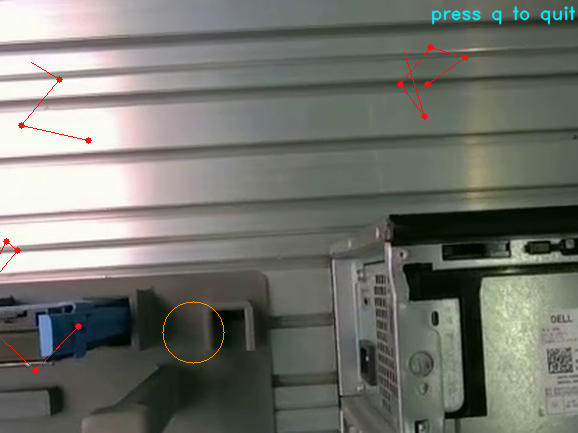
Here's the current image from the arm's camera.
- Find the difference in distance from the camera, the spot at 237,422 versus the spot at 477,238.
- 141 millimeters
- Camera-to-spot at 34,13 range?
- 387 millimeters
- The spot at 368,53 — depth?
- 397 millimeters
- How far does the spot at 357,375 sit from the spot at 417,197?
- 128 millimeters
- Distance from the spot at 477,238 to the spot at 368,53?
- 220 millimeters
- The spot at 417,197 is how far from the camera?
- 387 millimeters
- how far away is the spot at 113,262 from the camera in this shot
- 369 millimeters
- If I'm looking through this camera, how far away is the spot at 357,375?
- 351 millimeters
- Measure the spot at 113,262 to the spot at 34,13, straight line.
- 182 millimeters
